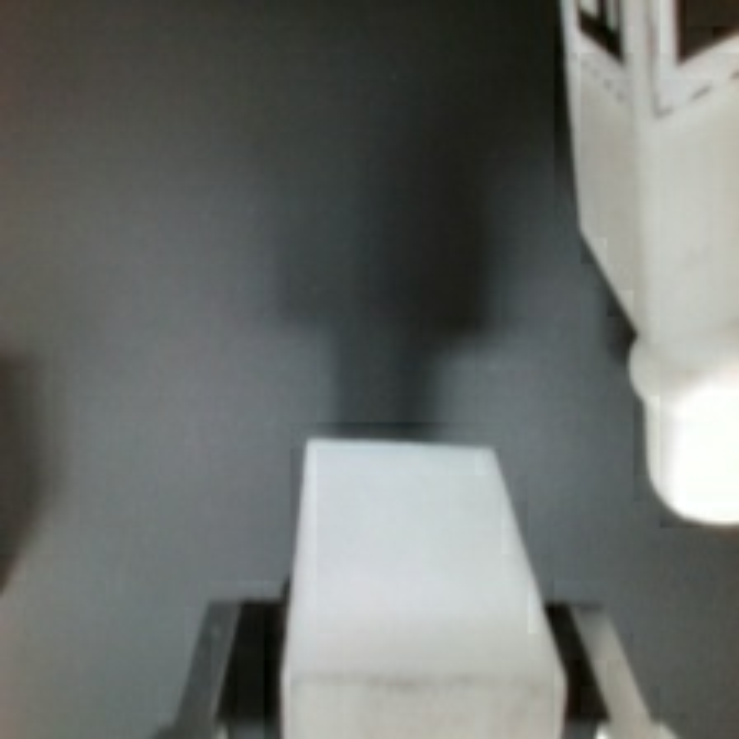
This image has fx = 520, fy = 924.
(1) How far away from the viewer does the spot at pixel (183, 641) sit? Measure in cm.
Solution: About 13.3 cm.
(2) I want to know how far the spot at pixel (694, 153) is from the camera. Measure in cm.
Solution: About 7.0 cm.
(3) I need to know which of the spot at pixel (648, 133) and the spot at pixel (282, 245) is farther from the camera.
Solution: The spot at pixel (282, 245).
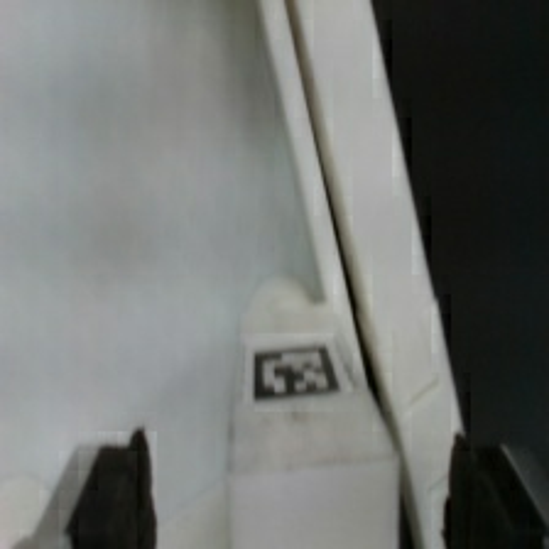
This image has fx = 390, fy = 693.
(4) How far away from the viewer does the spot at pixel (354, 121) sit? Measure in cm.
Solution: About 12.1 cm.
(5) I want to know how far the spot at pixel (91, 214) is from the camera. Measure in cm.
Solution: About 14.4 cm.
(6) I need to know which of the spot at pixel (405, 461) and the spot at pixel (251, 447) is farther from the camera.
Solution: The spot at pixel (405, 461).
